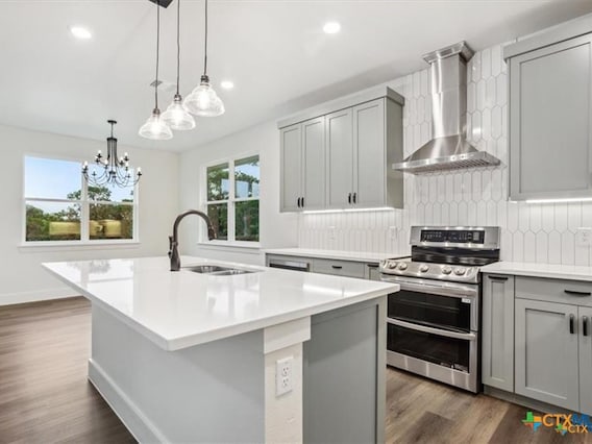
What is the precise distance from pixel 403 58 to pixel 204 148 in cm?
411

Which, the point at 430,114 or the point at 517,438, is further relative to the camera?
the point at 430,114

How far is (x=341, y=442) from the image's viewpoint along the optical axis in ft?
4.94

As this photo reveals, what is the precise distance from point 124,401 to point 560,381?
2706 millimetres

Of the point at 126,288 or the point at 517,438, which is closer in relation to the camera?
the point at 126,288

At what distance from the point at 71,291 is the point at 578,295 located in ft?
21.8

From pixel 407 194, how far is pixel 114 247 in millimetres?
5097

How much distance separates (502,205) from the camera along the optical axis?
9.58ft

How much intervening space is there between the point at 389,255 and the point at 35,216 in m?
5.35

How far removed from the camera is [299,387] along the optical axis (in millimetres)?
1234

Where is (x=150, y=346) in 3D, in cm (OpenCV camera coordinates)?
(-80, 69, 190)

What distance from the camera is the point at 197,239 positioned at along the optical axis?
6.46 m

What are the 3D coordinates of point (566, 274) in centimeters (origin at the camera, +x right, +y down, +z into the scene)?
(163, 32, 218)

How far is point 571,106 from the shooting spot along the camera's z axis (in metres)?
2.38

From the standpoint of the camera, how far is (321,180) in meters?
3.87

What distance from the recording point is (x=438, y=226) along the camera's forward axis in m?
3.27

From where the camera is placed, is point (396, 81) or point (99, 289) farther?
point (396, 81)

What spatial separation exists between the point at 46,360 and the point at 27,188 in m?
3.41

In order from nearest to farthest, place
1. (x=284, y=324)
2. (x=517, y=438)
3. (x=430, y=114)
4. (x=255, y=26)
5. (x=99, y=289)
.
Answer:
(x=284, y=324) → (x=99, y=289) → (x=517, y=438) → (x=255, y=26) → (x=430, y=114)

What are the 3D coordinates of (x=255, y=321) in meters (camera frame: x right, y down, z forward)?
(-0.12, 0.30, 1.05)

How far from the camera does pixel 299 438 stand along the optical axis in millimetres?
1231

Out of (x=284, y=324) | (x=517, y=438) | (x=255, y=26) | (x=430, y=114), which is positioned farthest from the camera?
(x=430, y=114)

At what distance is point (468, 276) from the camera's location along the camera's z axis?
2511 mm
